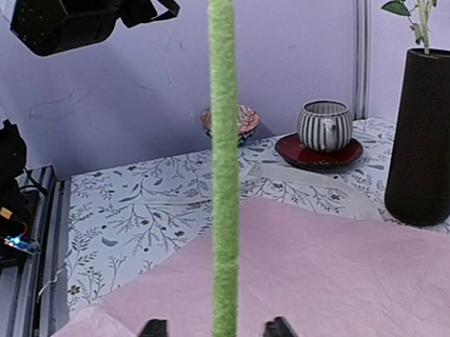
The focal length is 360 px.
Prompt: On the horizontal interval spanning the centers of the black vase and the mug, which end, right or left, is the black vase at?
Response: right

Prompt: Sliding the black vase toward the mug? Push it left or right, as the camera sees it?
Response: left

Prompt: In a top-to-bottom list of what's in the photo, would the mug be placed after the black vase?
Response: no

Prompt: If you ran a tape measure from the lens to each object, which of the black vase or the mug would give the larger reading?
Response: the mug

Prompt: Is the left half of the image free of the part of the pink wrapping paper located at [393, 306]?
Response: yes

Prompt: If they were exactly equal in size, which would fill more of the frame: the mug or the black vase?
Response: the black vase

